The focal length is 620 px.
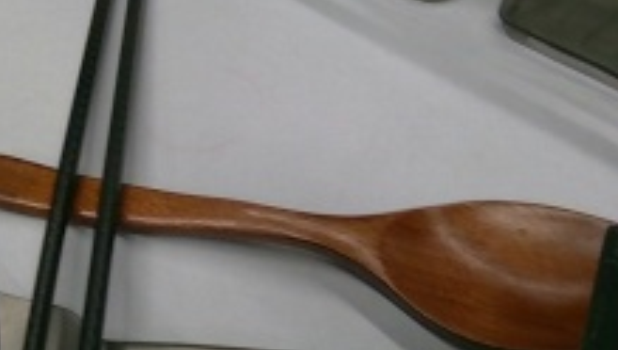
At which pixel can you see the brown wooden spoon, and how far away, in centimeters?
(416,255), 14.7 centimeters

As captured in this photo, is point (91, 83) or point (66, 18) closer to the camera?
point (91, 83)

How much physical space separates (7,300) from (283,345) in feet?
0.23

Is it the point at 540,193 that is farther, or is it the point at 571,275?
the point at 540,193

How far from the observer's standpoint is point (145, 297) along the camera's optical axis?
14.7 cm

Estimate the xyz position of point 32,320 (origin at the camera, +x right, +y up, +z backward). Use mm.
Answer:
(-64, -34, -134)

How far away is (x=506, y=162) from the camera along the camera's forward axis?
0.18 metres

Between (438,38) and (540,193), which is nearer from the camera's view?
(540,193)

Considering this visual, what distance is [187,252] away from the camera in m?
0.16

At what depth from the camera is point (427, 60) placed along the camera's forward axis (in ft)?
0.69

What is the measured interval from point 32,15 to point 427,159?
6.26 inches

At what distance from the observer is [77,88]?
0.628 ft

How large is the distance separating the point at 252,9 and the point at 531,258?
0.447ft

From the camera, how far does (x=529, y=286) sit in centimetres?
14.0

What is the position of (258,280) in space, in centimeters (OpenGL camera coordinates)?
(-1.3, -2.6, -15.1)

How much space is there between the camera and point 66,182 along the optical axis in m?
0.16

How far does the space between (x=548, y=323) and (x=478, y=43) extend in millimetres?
110

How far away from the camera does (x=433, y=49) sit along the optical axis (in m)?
0.21
